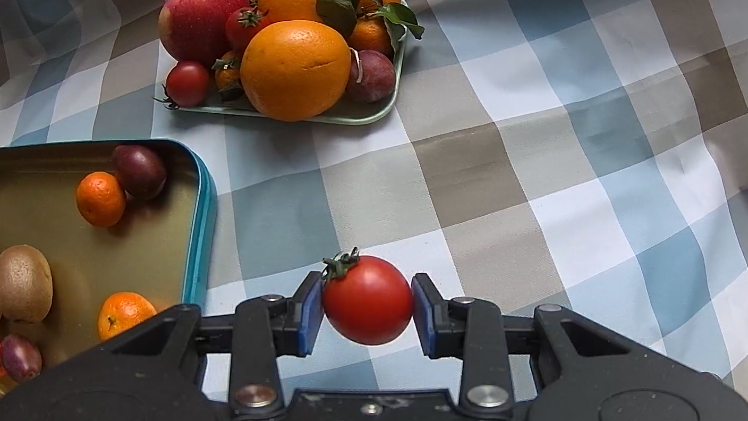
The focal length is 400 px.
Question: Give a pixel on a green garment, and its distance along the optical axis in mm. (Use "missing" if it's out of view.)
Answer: missing

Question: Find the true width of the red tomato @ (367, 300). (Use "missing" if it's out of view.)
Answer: Best guess: 31 mm.

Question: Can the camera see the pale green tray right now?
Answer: Yes.

